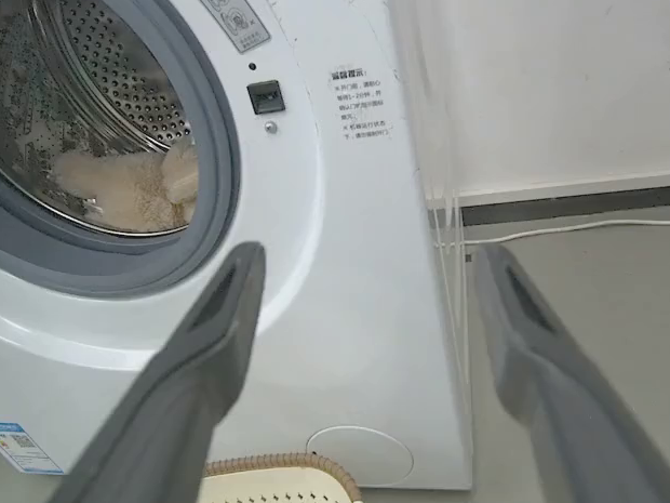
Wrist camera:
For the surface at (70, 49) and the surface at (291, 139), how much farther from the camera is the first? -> 11.2 in
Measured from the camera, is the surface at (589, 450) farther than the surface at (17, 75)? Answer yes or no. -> no
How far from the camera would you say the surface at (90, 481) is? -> 2.5 in
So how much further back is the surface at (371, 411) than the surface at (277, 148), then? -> 5.1 in
